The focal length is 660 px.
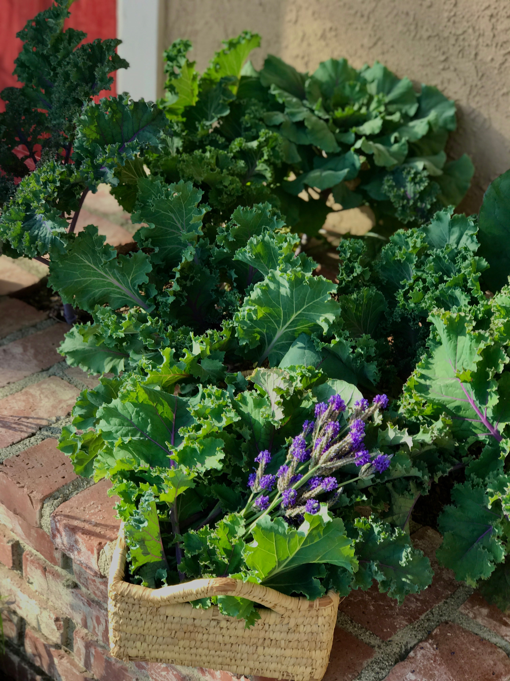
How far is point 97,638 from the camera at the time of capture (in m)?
1.59

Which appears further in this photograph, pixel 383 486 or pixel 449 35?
pixel 449 35

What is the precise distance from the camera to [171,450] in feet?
4.01

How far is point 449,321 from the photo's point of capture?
1.36 metres

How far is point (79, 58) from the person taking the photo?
1.77 m

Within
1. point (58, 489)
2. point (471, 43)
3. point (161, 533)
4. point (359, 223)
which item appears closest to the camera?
point (161, 533)

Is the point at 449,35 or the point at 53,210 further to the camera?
the point at 449,35

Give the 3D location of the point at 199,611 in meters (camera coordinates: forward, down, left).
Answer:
(1.09, 0.45, 0.09)

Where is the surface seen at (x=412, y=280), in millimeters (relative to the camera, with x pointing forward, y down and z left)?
(1613, -146, -383)

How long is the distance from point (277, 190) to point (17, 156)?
0.95 meters

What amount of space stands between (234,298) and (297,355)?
243mm

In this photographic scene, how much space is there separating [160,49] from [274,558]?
2.78 m

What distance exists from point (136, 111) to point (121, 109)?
0.04 metres

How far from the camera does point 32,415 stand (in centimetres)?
173

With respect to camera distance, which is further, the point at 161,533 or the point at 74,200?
the point at 74,200

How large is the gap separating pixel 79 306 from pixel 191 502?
628mm

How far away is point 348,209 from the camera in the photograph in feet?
8.90

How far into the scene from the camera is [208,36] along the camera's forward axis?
305 cm

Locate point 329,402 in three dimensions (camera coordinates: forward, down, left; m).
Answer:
(1.21, 0.11, -0.14)

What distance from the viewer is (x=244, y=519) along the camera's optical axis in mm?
1199

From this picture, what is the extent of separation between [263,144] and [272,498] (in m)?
1.37

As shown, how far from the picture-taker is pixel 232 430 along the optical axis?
132 centimetres

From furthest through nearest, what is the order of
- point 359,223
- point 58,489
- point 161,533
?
point 359,223, point 58,489, point 161,533
